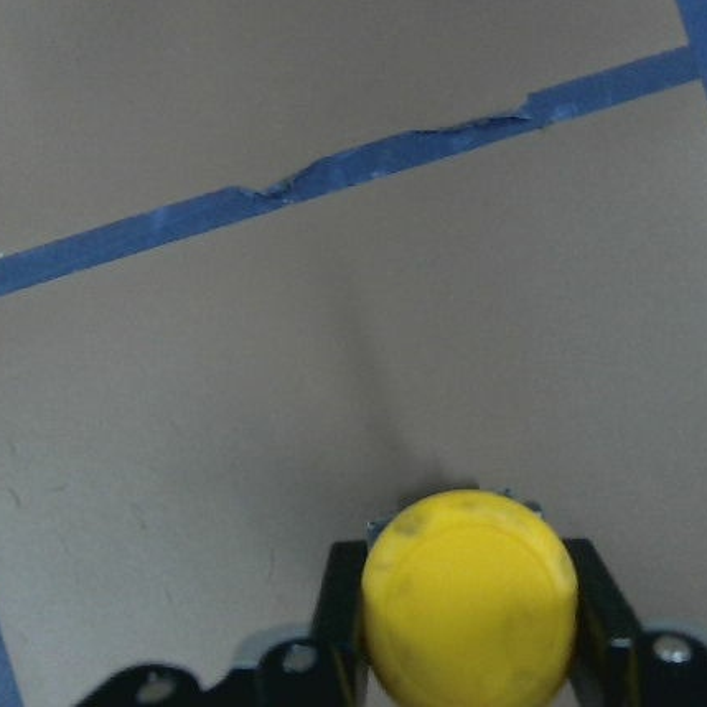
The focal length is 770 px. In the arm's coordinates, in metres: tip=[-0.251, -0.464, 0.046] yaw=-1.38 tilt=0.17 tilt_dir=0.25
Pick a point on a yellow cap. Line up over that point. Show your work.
Yellow cap: at (468, 575)
Where the gripper would land: (460, 587)
Offset right in the picture ≈ 0.001 m
Offset up in the picture ≈ 0.009 m
Picture right, in the arm's axes = (cos(yaw), sin(yaw)) = (cos(-1.38), sin(-1.38)) = (0.190, -0.982)
Picture up, in the arm's axes = (-sin(yaw), cos(yaw)) = (0.982, 0.190)
Move = offset right · picture right + offset up · picture up = 0.001 · (0.190, -0.982) + 0.009 · (0.982, 0.190) = (0.009, 0.001) m
Goal = tip + move = (-0.251, -0.464) + (0.009, 0.001) = (-0.242, -0.463) m
Length of the move = √(0.009² + 0.001²) = 0.009 m
Lined up before moving (within 0.02 m)? 0.009 < 0.02, so yes
